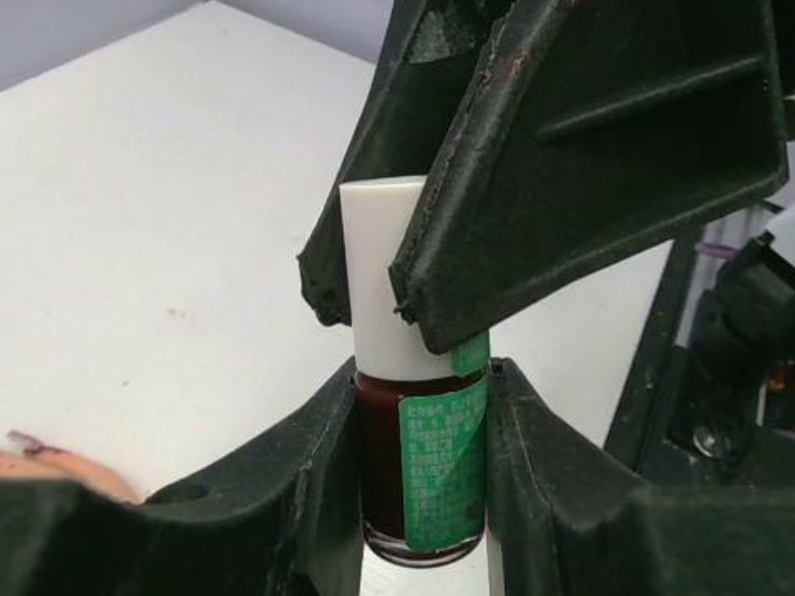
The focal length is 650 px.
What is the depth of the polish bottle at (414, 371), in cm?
11.9
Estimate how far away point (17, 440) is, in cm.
42.2
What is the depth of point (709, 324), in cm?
58.0
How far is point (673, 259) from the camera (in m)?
0.702
